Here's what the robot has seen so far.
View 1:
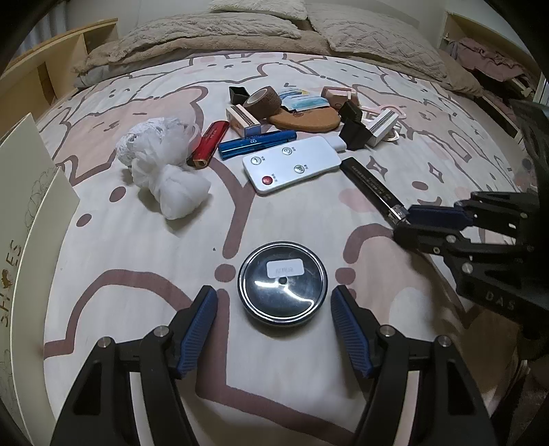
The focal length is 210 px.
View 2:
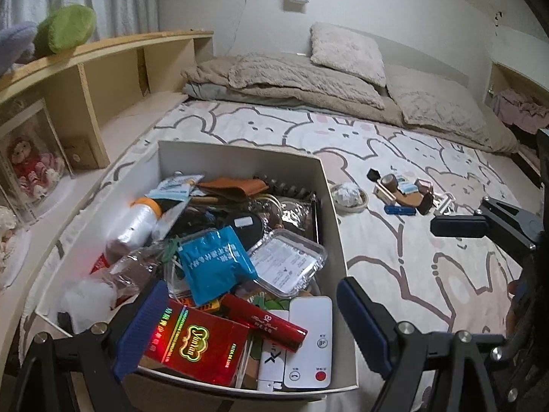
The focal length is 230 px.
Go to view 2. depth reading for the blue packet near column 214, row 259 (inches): 8.5
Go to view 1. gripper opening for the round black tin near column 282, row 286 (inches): 1.9
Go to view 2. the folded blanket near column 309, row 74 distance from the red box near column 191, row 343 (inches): 39.0
